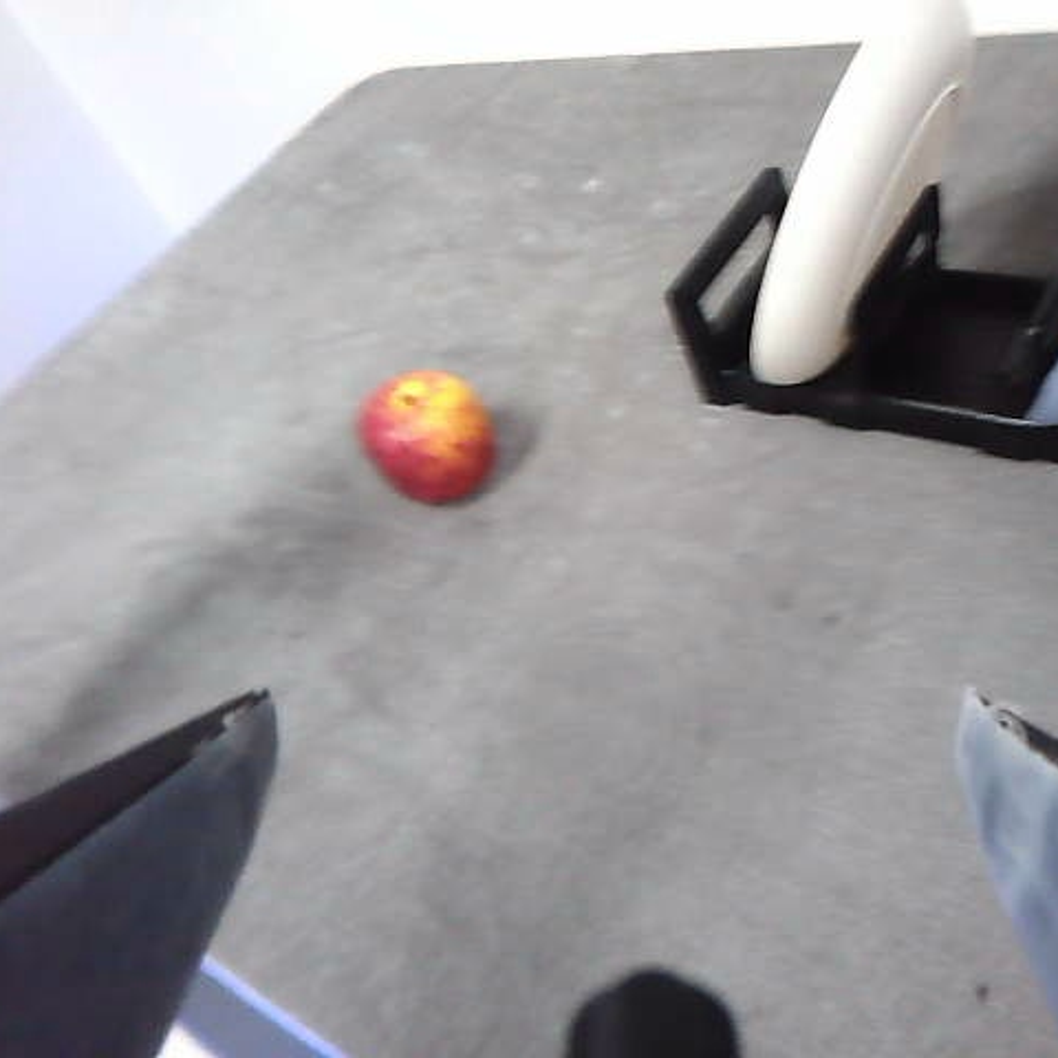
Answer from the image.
[request] Would the apple at (426, 428) go between two walls 10 cm apart? Return a boolean.
[reply] true
[request] The apple at (426, 428) is how far from the camera? Report lengths in centimetres.
[reply] 54.4 cm
